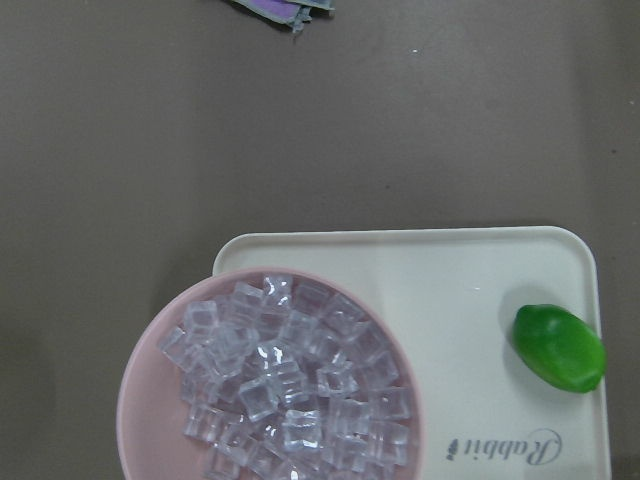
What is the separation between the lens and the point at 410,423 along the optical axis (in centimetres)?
29.4

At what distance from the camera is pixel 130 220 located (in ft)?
1.386

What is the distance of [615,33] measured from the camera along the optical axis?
38.3 centimetres

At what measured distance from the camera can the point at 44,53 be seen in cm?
44.9

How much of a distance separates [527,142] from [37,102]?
452 millimetres

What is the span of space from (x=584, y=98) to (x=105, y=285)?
445 millimetres

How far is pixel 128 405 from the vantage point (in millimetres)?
308

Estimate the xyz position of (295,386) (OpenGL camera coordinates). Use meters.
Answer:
(-0.018, -0.105, -0.327)

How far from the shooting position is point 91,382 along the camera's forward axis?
413 mm

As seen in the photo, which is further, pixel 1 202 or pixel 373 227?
pixel 1 202

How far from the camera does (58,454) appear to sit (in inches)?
16.13

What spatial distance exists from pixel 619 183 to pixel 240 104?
327mm

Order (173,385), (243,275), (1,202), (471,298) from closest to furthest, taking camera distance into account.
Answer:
(243,275) → (173,385) → (471,298) → (1,202)

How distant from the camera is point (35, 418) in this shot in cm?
41.6

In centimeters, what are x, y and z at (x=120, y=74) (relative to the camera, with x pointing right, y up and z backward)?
(-19.0, 15.5, -43.6)

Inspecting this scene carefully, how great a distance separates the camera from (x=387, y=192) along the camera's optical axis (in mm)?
395

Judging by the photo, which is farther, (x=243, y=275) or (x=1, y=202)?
(x=1, y=202)

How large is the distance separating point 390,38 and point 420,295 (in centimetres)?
22.6

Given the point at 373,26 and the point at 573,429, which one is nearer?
the point at 573,429

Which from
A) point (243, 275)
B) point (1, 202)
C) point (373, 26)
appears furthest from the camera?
point (1, 202)

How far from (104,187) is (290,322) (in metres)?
0.234

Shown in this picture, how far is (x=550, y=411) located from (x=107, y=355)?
375 millimetres

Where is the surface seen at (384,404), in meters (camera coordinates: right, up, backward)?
(0.042, -0.111, -0.309)
